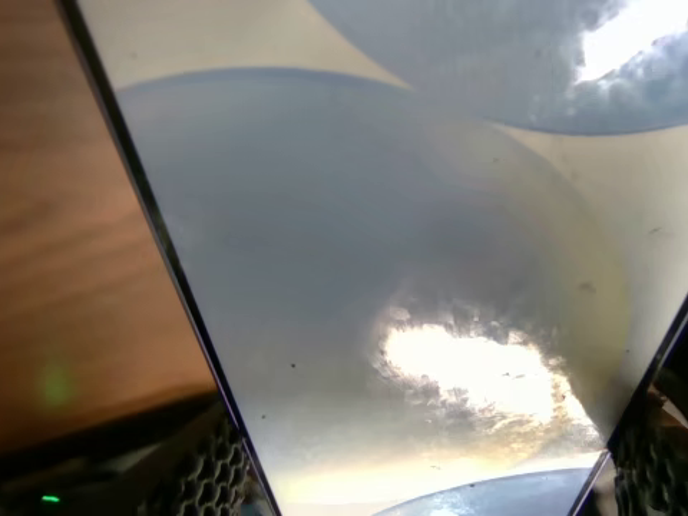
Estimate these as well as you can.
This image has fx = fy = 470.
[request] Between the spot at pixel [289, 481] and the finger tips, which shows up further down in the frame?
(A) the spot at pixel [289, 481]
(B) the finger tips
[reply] A
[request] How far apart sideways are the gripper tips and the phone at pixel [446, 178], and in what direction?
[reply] 0.5 cm to the right
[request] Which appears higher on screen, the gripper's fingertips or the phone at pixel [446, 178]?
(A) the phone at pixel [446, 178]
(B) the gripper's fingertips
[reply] A
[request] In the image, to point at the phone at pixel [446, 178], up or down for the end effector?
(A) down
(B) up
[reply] B
